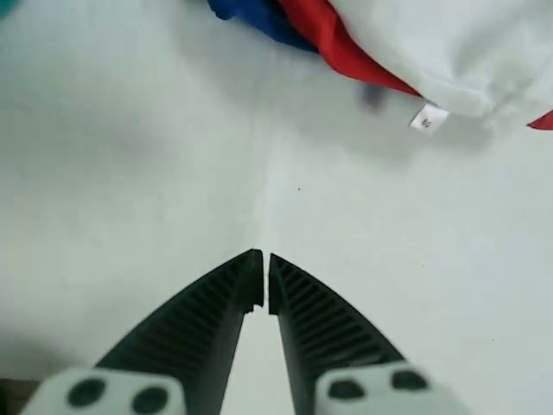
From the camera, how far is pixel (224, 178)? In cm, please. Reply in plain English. The distance from the camera to pixel (224, 178) is 18.6 cm.
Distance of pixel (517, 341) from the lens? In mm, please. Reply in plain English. The depth of pixel (517, 341) is 243 mm.
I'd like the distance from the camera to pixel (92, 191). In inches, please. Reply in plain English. Pixel (92, 191) appears at a camera distance of 6.8 in.
